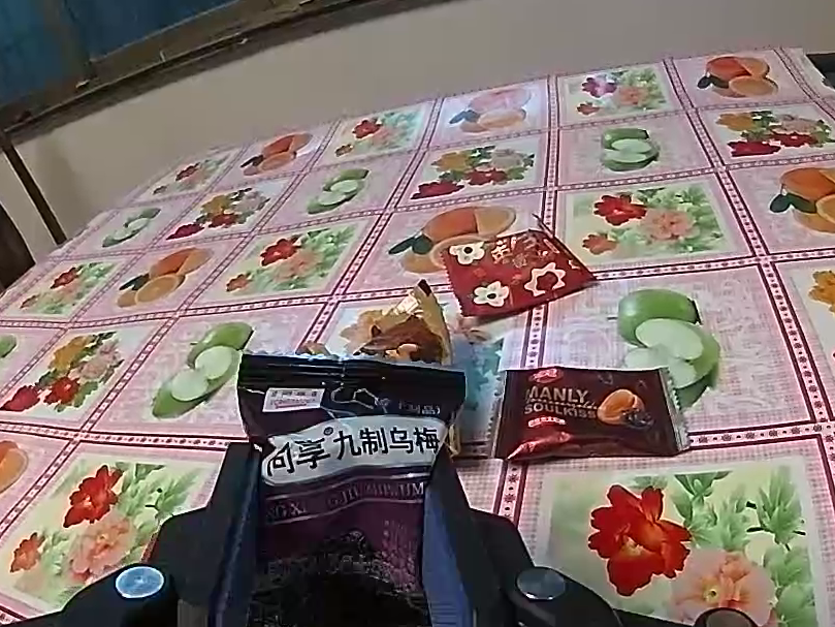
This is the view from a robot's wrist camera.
(1) When the wrist drifts right in the image from above the red packet at (504, 275), is it going away from or toward the dark packet at (349, 438)?
Solution: away from
(2) Which way do you tap the red packet at (504, 275), right or left in this view, to open the gap between it and the dark packet at (349, 438)?
Solution: right
(3) If someone denied that the red packet at (504, 275) is farther from the camera than the dark packet at (349, 438), would they be wrong or right?
Solution: wrong
